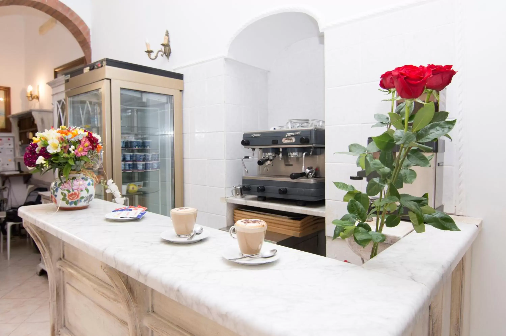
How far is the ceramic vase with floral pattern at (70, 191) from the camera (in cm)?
164.6
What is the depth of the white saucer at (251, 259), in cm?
90.0
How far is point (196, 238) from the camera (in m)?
1.104
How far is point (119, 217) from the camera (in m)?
1.424
